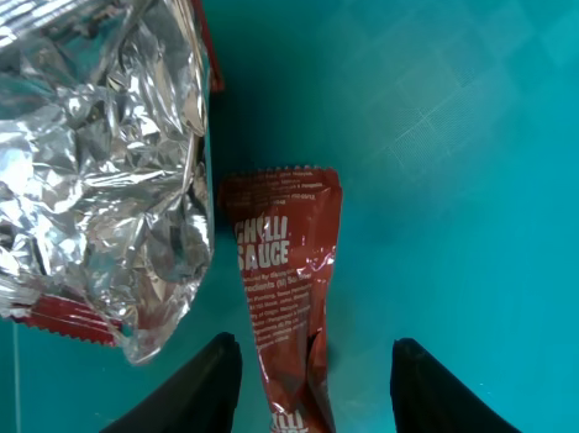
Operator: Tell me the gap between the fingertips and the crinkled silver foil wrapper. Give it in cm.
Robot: 6.3 centimetres
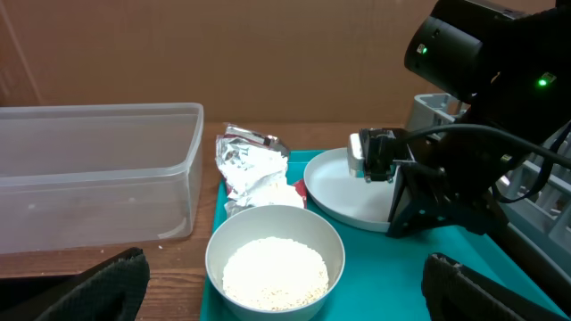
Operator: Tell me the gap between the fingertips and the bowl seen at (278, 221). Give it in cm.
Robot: 21.0 centimetres
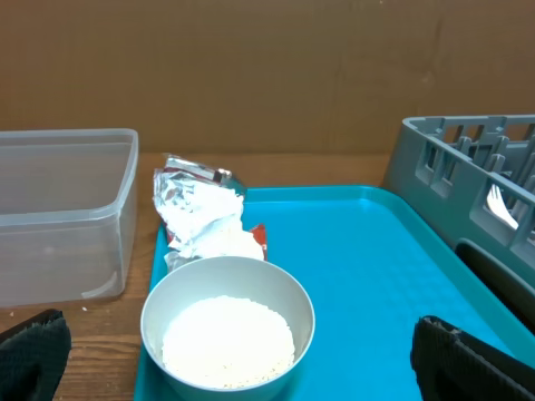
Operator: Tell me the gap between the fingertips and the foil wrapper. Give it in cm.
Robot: 30.2 centimetres
